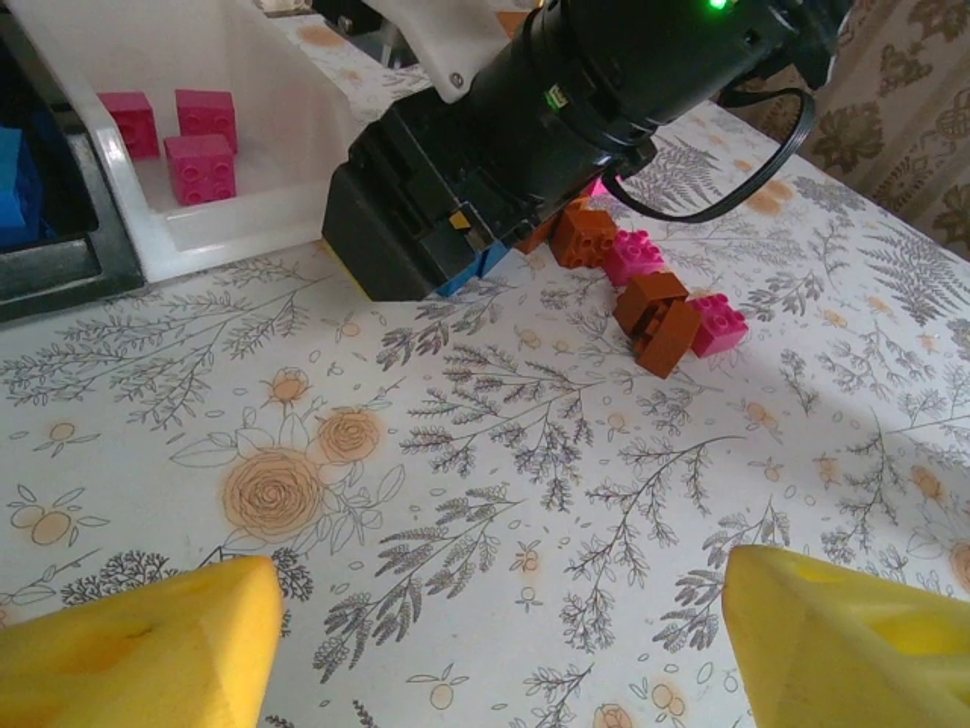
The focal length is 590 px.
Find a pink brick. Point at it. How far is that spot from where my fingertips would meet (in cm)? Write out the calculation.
Where the fingertips would meet: at (501, 581), depth: about 9.4 cm
Pink brick: at (200, 160), depth: about 31.9 cm
Ahead = object depth - fingertip depth = 31.9 - 9.4 = 22.5 cm
Right of the fingertips: about -16.0 cm
Down from the fingertips: about -14.6 cm
Straight-line distance = sqrt(ahead^2 + right^2 + down^2) = sqrt(22.5^2 + (-16.0)^2 + (-14.6)^2) = 31.2 cm
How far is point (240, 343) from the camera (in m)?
0.289
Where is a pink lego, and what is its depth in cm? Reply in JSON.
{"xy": [129, 106], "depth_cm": 33.0}
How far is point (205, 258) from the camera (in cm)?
27.7
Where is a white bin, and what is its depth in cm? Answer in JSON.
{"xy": [153, 46], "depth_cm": 35.1}
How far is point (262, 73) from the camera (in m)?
0.350
